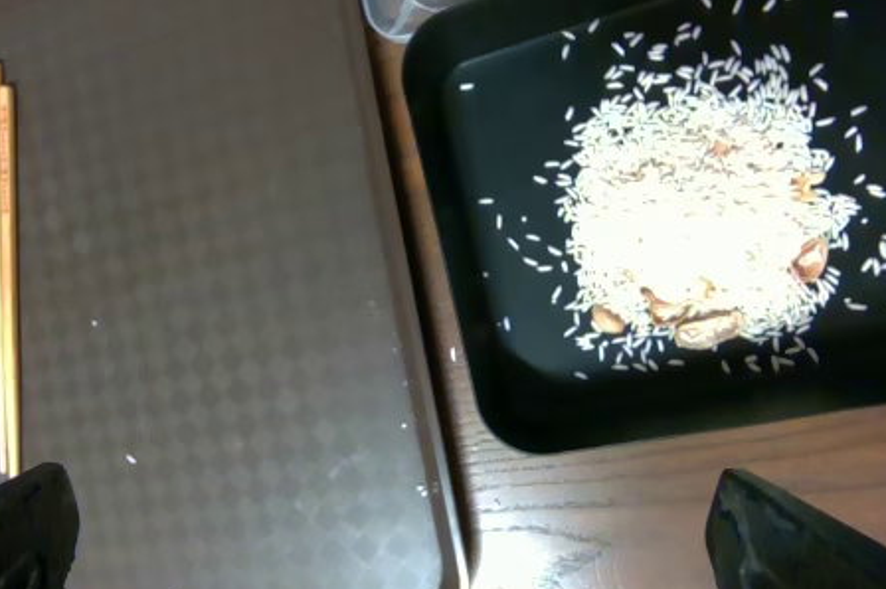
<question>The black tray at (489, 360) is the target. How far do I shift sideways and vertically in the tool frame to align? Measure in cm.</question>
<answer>The alignment correction needed for the black tray at (489, 360) in the gripper's own frame is 4.7 cm right and 8.2 cm down.</answer>
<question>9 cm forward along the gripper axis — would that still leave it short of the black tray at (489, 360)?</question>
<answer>Yes</answer>
